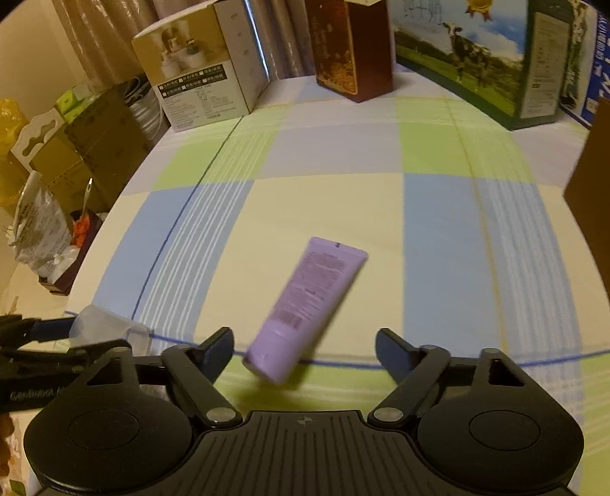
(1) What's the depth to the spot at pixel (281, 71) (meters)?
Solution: I'd estimate 1.030 meters.
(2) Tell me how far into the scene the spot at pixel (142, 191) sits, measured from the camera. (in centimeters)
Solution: 31.5 centimeters.
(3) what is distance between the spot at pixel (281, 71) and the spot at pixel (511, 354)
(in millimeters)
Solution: Around 1279 millimeters, point to point.
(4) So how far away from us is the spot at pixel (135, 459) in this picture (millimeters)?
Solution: Maybe 38 millimeters.
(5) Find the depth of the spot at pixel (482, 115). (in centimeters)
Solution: 27.6 centimeters.
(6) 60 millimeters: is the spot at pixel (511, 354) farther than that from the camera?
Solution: Yes.
